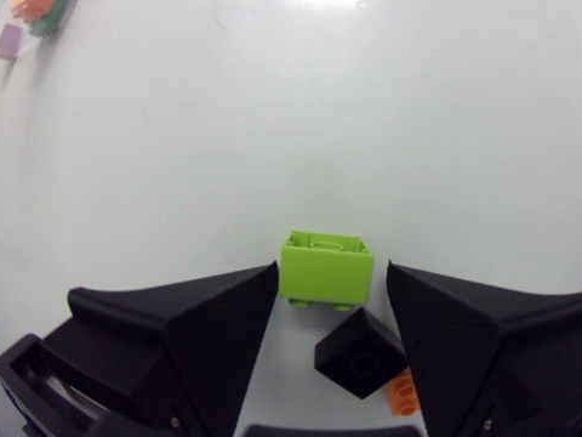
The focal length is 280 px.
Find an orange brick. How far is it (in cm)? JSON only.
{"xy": [403, 391], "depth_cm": 11.0}
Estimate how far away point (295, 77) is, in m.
0.12
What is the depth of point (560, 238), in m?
0.13
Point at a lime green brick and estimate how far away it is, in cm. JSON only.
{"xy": [326, 267], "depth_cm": 9.2}
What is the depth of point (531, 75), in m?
0.12
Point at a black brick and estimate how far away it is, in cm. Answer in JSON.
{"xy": [361, 352], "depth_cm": 10.2}
